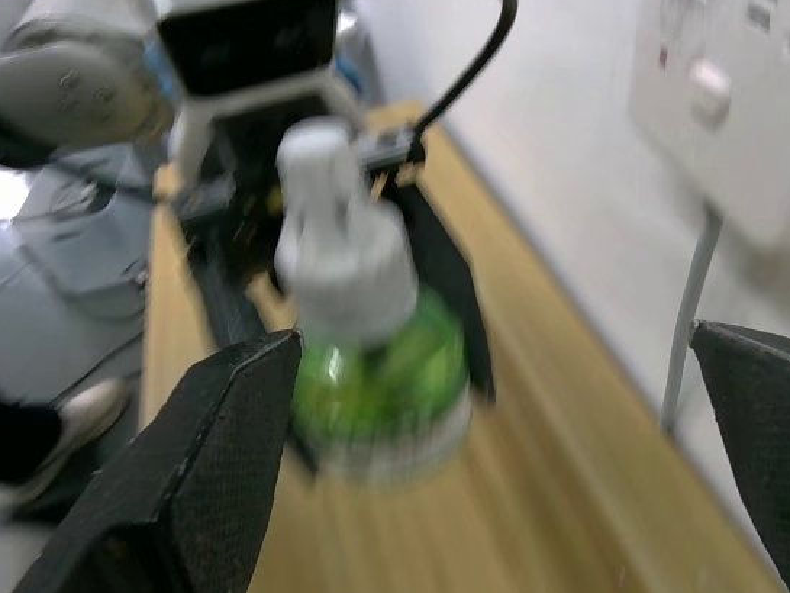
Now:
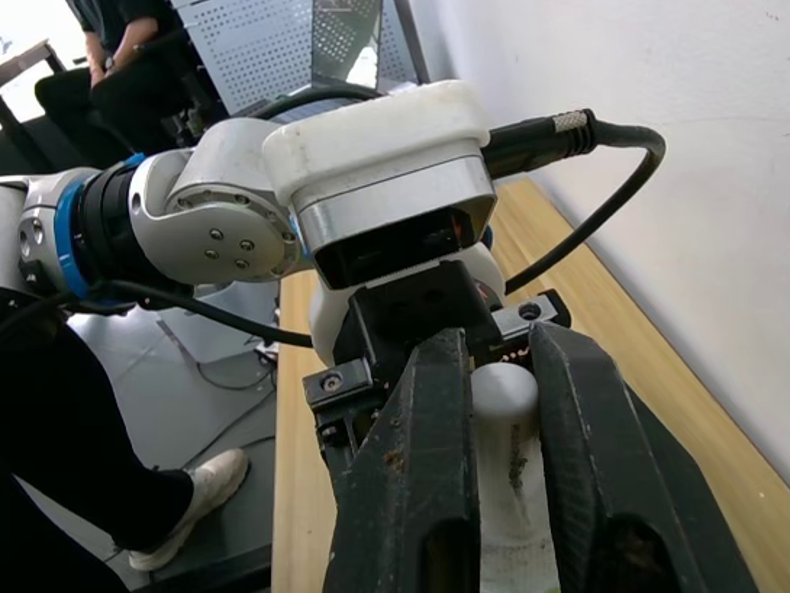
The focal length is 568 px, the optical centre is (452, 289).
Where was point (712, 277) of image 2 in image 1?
[569, 188]
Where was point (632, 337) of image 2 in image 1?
[499, 245]
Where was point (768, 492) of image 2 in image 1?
[600, 371]
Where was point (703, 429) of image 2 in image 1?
[552, 322]
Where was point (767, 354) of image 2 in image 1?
[609, 255]
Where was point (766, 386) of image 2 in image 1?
[608, 285]
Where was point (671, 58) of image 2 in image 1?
out of view
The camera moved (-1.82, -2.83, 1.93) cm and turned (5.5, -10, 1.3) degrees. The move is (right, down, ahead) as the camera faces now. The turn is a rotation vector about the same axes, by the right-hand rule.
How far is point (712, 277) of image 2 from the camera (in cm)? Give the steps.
Match in image 1: (569, 188)
Lens distortion: small
Without the rotation = (569, 188) rotated by (-5.5, 10, -1.3) degrees = (673, 236)
Parallax in y = 236 - 277 = -41 px
Pixels from centre = 236 - 289 = -53 px
Depth = (focal length * move down - pixels from centre * move ahead) / parallax = (568 * (-2.83) - (-53) * 1.93) / (-41) = (-1607.44 - (-102.29)) / (-41) = -1505.15 / (-41) = 36.7 cm
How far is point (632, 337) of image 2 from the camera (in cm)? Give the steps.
Match in image 1: (499, 245)
Lens distortion: small
Without the rotation = (499, 245) rotated by (-5.5, 10, -1.3) degrees = (601, 297)
Parallax in y = 297 - 337 = -40 px
Pixels from centre = 297 - 289 = 8 px
Depth = (focal length * move down - pixels from centre * move ahead) / parallax = (568 * (-2.83) - 8 * 1.93) / (-40) = (-1607.44 - 15.44) / (-40) = -1622.88 / (-40) = 40.6 cm
